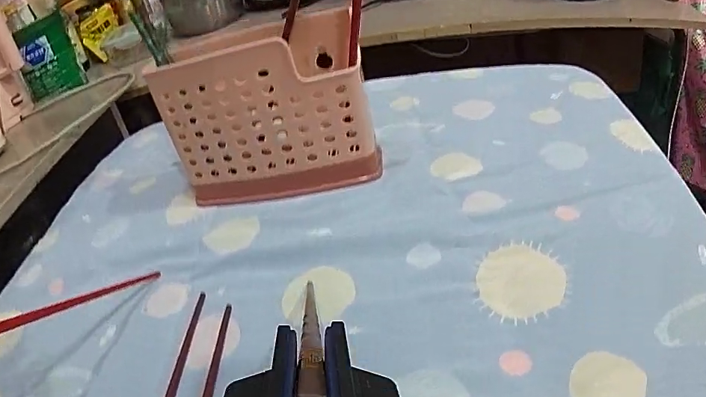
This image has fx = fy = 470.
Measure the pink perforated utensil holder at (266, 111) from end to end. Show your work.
Physical span ≈ 16.3 cm
Edges: (243, 26), (280, 197)
Apparent span = √((280 − 243)² + (197 − 26)²) = 175 px
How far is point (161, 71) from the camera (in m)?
0.362
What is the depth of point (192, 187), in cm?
48.5
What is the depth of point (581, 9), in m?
0.620
